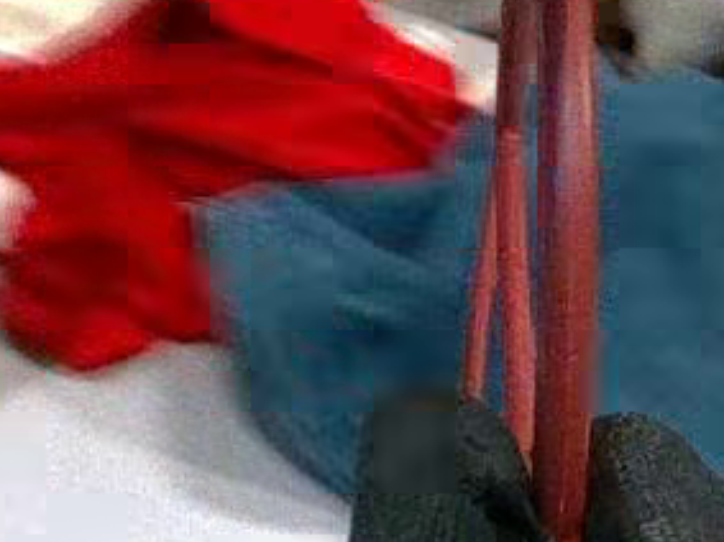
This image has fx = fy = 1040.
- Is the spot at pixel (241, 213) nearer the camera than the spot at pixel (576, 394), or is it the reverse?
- Closer: the spot at pixel (576, 394)
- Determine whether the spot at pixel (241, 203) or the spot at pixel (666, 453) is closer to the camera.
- The spot at pixel (666, 453) is nearer the lens.
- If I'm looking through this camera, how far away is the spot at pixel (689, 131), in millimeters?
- I'd estimate 396 mm.
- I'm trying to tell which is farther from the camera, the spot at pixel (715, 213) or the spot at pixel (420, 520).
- Looks like the spot at pixel (715, 213).
